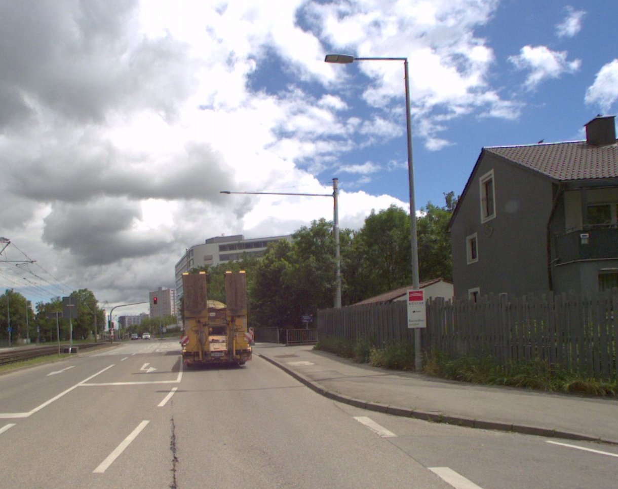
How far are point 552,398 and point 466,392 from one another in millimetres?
1390

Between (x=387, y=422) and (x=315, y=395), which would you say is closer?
(x=387, y=422)

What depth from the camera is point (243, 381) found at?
43.8 ft

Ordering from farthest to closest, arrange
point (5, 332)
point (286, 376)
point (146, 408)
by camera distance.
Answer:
1. point (5, 332)
2. point (286, 376)
3. point (146, 408)

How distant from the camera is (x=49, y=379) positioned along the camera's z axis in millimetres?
14443

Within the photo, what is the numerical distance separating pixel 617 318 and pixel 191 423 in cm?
807

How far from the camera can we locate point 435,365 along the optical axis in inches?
494

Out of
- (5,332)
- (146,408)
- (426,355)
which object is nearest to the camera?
(146,408)

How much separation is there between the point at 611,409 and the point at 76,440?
8.26 metres

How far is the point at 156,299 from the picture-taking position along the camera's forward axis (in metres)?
67.7

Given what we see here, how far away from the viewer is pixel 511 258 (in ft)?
74.0

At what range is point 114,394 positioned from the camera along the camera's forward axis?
10.6m

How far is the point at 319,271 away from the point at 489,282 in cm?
1150

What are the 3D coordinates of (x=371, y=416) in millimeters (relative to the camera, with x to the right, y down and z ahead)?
(1023, 2852, 8267)

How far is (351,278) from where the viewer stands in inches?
1489

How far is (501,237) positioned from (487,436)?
57.9 feet

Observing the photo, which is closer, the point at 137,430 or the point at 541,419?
the point at 137,430

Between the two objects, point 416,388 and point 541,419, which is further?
point 416,388

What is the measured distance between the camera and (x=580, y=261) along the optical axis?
59.4 feet

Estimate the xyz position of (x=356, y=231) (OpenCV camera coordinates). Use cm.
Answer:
(324, -86, 3924)

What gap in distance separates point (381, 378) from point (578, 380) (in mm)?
3849

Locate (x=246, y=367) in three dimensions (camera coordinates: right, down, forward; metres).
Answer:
(-2.31, 4.39, 17.48)

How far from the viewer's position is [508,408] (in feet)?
27.8
